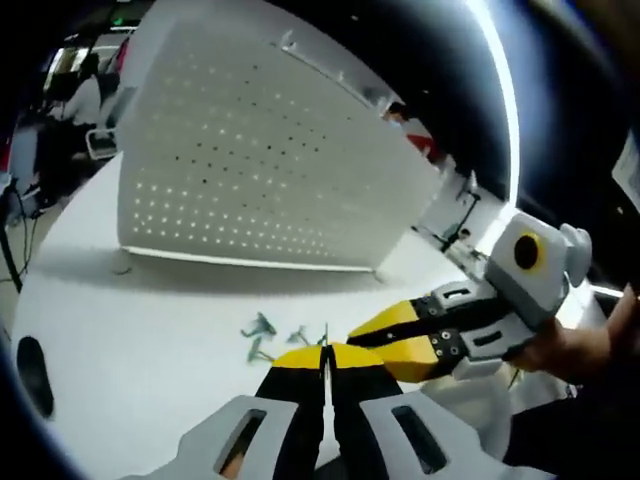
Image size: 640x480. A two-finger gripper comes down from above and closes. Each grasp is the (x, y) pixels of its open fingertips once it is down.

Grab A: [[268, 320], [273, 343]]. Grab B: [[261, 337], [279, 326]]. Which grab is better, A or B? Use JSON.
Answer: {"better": "B", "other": "slips"}

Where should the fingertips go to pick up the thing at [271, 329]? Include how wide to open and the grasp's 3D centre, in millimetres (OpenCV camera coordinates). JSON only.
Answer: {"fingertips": [[254, 334], [276, 321]], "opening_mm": 50, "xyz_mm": [-90, 128, 305]}

